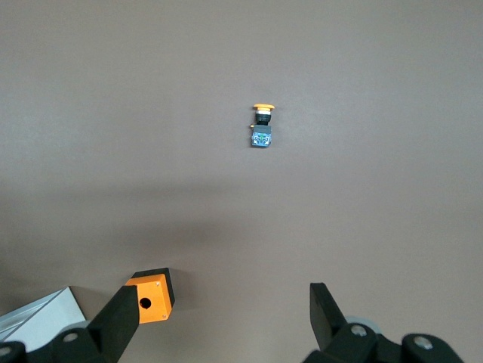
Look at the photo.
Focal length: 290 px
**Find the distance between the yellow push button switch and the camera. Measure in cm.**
53.5 cm.

